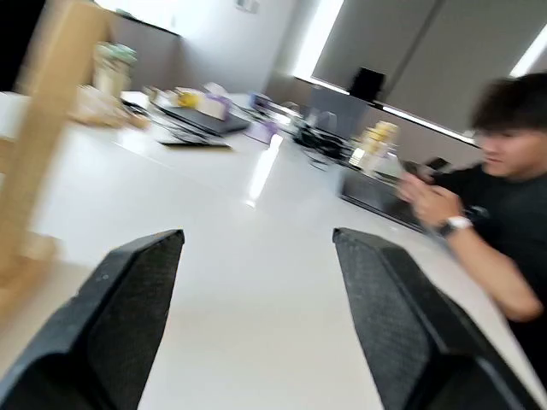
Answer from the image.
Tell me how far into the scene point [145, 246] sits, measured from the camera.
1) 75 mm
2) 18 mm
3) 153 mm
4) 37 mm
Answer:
1) 75 mm
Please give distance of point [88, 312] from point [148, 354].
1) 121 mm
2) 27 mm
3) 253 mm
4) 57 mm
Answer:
2) 27 mm
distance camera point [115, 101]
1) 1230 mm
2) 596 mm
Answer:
2) 596 mm
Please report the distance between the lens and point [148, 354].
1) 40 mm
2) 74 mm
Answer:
2) 74 mm
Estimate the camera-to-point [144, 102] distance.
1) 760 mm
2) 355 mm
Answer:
1) 760 mm
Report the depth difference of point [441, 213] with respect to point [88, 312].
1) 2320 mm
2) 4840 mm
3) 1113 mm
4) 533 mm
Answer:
4) 533 mm
